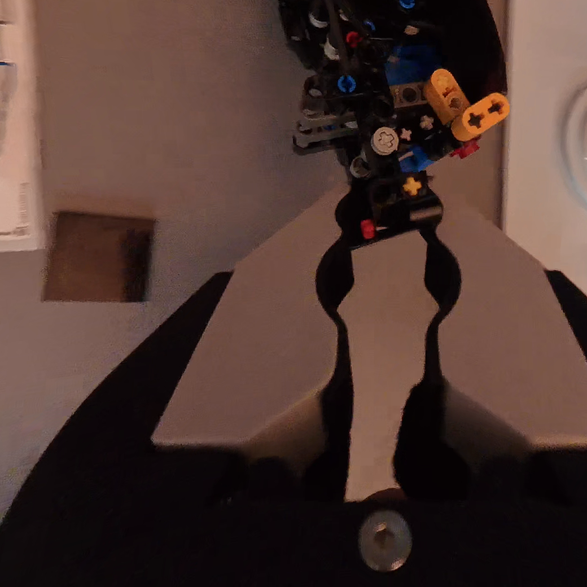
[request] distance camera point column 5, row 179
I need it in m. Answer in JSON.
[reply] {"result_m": 0.181}
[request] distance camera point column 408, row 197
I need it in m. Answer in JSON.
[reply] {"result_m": 0.110}
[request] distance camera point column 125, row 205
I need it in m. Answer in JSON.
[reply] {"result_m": 0.191}
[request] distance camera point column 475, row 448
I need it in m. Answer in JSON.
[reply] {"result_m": 0.071}
